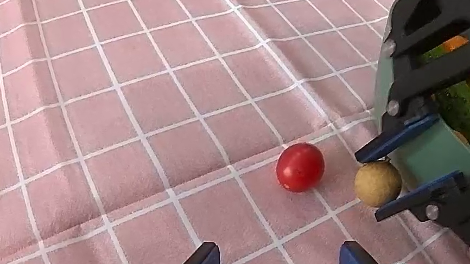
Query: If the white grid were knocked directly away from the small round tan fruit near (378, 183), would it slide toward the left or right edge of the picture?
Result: left
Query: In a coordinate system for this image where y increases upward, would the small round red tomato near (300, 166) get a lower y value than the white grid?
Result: yes
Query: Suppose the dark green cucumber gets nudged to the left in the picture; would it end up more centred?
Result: yes
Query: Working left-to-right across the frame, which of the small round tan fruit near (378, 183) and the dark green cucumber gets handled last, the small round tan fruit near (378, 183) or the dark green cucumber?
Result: the dark green cucumber
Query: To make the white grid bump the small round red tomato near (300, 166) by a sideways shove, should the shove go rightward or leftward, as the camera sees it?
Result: rightward
